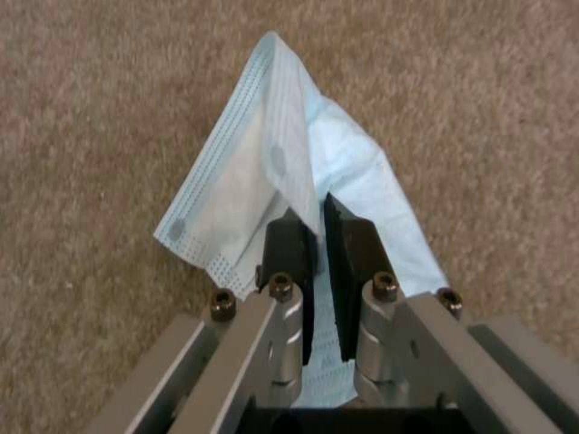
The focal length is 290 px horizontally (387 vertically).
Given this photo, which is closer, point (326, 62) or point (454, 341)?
point (454, 341)

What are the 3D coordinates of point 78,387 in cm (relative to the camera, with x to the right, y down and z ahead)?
(-9.1, 5.5, 12.4)

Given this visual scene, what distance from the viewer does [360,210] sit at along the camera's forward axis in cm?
13.0

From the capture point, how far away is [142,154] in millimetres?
155

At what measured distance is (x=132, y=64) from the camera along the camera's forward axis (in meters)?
0.170

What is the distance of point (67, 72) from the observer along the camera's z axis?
170 millimetres

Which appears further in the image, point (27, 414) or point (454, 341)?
point (27, 414)

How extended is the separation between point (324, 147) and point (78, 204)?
12.6 centimetres

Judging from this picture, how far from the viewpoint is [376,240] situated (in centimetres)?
10.3

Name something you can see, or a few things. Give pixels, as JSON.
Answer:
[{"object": "pale blue tissue", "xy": [271, 174]}]

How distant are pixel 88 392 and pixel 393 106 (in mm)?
172

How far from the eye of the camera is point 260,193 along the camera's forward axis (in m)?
0.134

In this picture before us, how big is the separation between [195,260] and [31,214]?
0.092m

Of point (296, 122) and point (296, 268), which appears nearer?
point (296, 268)

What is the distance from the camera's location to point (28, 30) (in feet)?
0.589

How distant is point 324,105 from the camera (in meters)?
0.139

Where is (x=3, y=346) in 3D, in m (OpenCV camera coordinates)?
(-0.130, 0.044, 0.131)

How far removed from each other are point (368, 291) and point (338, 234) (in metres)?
0.027
